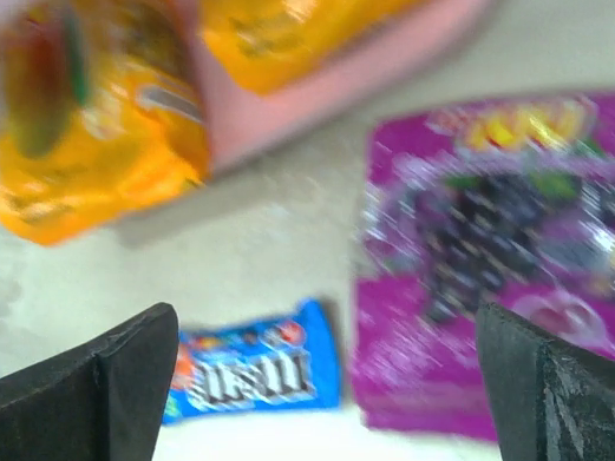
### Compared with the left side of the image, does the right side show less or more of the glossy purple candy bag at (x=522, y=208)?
more

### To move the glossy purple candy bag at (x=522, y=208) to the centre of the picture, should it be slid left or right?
left

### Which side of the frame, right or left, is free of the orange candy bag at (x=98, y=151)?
right

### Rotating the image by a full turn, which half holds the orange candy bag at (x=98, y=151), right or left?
left

